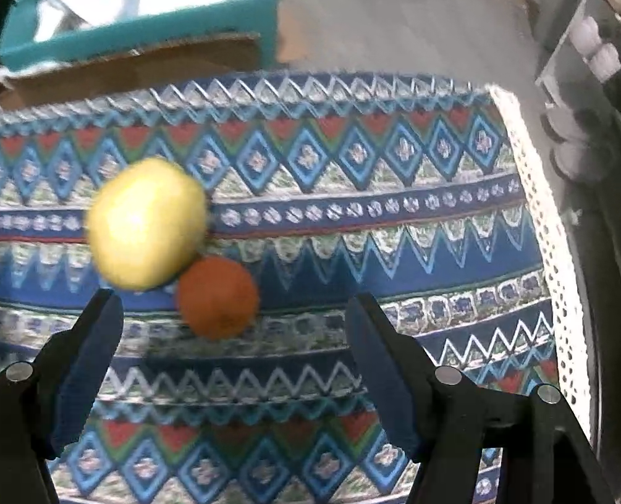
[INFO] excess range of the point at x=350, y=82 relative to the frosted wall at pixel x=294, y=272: not in the image
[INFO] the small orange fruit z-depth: 198 mm
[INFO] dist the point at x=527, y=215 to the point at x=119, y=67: 453 mm
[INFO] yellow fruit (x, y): x=148, y=224
